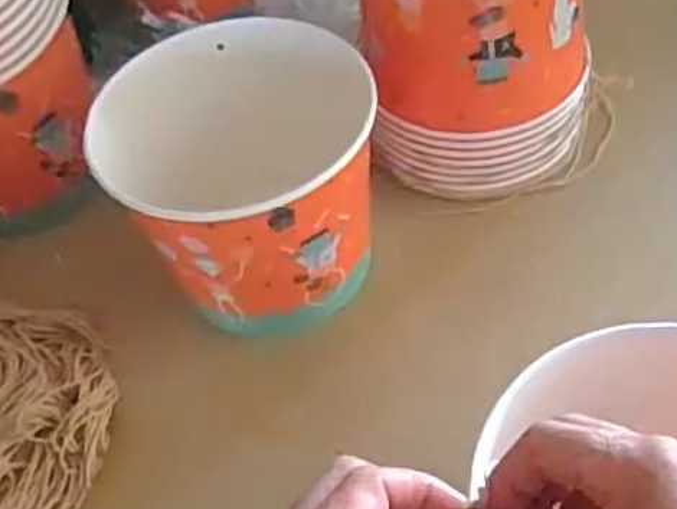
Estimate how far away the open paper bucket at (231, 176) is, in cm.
49.2
